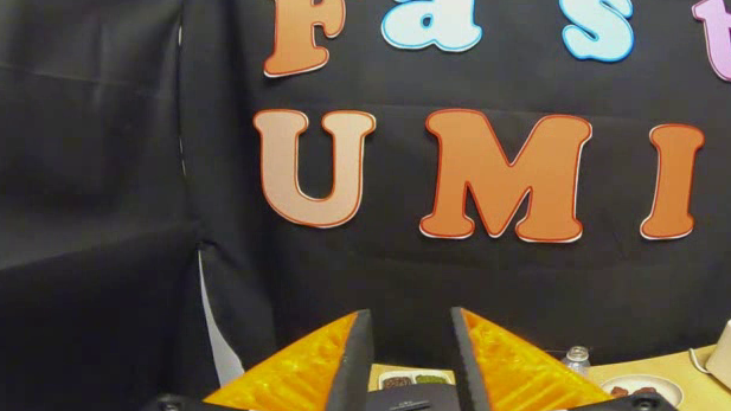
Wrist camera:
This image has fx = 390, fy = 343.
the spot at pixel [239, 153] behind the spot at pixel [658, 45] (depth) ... 34.3 cm
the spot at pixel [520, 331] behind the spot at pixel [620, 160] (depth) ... 12.2 cm
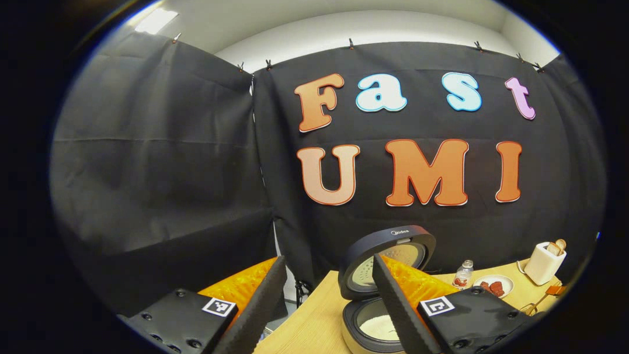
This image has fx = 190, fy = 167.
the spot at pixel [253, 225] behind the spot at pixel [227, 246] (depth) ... 17.7 cm
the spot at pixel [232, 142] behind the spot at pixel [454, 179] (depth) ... 24.3 cm
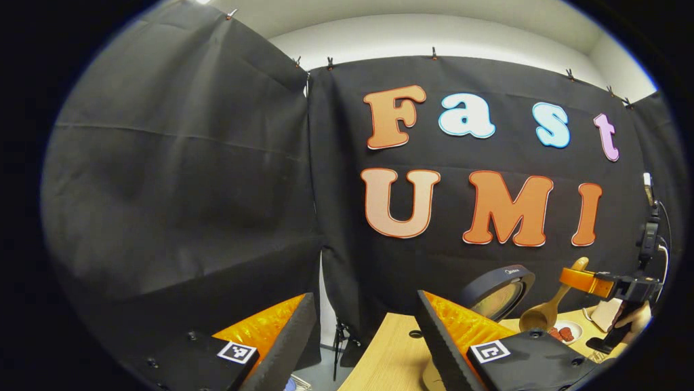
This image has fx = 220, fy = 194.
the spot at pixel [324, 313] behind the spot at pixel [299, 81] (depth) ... 14.2 cm
